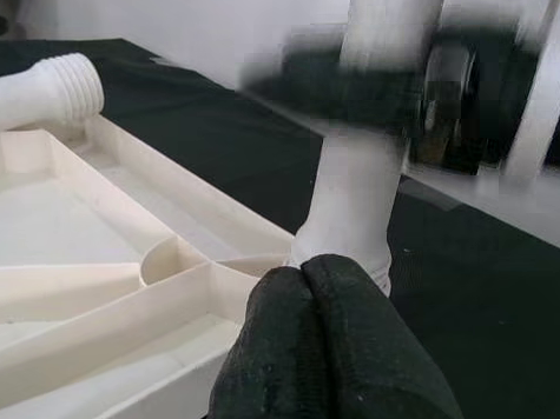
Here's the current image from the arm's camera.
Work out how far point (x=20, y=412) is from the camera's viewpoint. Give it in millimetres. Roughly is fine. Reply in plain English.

Seen from the camera, point (x=20, y=412) lies at a depth of 192 mm.

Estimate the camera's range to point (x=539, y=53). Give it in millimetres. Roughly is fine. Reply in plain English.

Seen from the camera, point (x=539, y=53) lies at a depth of 152 mm.

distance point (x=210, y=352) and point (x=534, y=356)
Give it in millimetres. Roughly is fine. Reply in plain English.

From point (x=210, y=352) to point (x=534, y=356) it is 188 mm.

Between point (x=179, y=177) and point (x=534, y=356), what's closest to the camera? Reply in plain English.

In the comparison between point (x=179, y=177) and point (x=534, y=356), the closer to the camera is point (x=534, y=356).

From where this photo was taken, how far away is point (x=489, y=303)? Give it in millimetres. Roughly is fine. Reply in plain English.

Measured from the camera, point (x=489, y=303) is 315 mm away.

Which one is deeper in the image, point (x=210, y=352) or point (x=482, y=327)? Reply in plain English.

Between point (x=482, y=327) and point (x=210, y=352), the object deeper in the scene is point (x=482, y=327).

